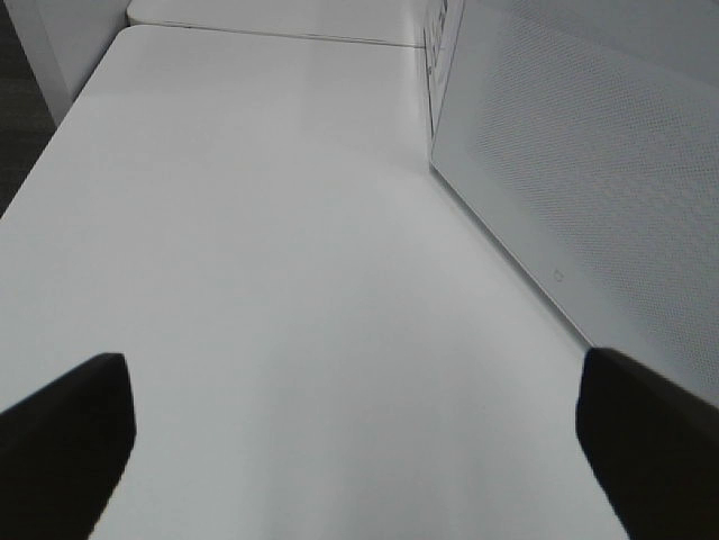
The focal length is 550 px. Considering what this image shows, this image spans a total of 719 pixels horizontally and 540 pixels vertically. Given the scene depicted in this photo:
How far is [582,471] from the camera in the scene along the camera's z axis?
1.156ft

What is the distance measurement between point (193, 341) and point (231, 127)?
251 mm

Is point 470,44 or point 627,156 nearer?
point 627,156

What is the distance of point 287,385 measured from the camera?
374mm

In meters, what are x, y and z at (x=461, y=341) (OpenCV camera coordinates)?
(0.077, 0.071, 0.410)

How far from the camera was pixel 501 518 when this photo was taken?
0.328 m

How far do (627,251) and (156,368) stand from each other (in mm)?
313

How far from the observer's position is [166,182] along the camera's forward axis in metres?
0.499

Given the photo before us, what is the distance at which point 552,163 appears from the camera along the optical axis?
1.259 ft

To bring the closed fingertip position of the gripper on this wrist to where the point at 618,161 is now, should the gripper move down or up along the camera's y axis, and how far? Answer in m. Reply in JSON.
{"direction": "up", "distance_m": 0.081}

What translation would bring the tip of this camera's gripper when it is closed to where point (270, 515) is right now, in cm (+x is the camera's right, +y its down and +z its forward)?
(-4.9, 12.2, 19.7)

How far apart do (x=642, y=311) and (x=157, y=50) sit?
0.570 metres

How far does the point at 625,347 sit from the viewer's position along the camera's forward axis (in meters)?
0.368

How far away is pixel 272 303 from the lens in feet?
1.375

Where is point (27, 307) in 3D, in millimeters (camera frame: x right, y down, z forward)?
(-235, 44, 399)

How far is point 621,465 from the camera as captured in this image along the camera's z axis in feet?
0.346

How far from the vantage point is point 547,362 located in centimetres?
40.5

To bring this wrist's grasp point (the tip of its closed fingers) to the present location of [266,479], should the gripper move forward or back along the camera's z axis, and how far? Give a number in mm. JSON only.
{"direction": "forward", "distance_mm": 210}

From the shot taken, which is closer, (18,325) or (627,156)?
(627,156)

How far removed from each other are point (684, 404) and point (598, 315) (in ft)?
1.033

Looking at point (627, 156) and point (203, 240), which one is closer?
point (627, 156)

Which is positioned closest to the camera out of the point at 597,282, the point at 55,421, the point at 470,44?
the point at 55,421

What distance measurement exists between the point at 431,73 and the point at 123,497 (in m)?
0.479

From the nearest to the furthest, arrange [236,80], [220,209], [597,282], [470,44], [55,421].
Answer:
[55,421]
[597,282]
[470,44]
[220,209]
[236,80]

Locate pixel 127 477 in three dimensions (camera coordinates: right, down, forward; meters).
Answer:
(-0.134, 0.135, 0.325)

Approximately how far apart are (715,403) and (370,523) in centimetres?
20.7

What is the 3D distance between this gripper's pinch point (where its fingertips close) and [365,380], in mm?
268
